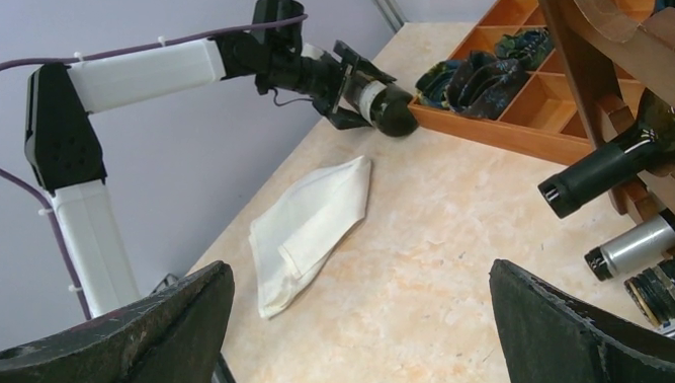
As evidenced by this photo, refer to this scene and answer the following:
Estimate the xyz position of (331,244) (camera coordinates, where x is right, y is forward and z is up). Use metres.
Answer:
(-0.007, 0.628, -0.076)

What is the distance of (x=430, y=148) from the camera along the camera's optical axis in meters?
0.641

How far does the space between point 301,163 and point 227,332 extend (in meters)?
0.336

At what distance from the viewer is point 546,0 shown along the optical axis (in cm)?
26.9

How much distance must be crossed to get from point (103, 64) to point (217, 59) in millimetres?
130

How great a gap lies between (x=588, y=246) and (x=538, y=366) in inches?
14.16

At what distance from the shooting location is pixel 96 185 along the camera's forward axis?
0.504m

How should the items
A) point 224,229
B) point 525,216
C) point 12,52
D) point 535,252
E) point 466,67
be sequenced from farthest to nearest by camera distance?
point 224,229 > point 12,52 > point 466,67 > point 525,216 > point 535,252

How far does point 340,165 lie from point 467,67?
253mm

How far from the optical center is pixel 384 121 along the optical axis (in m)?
0.663

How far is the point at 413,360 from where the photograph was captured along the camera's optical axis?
450 mm

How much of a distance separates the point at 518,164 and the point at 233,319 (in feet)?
1.568

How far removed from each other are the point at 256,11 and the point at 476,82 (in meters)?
0.337

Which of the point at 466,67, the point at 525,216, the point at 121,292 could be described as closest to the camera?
the point at 525,216

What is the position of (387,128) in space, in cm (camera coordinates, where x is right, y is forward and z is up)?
(7.7, 67.3, 9.7)

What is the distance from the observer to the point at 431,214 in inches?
22.05

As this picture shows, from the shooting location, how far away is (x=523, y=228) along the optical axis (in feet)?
1.516

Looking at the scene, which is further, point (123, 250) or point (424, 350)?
point (123, 250)

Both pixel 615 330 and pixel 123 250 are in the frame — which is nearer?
pixel 615 330

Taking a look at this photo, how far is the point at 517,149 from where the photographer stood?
525 mm

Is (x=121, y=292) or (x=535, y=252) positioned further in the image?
(x=121, y=292)

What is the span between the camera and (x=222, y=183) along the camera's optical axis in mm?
908

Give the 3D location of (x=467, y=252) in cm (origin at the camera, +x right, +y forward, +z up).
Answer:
(14.9, 48.9, -7.0)
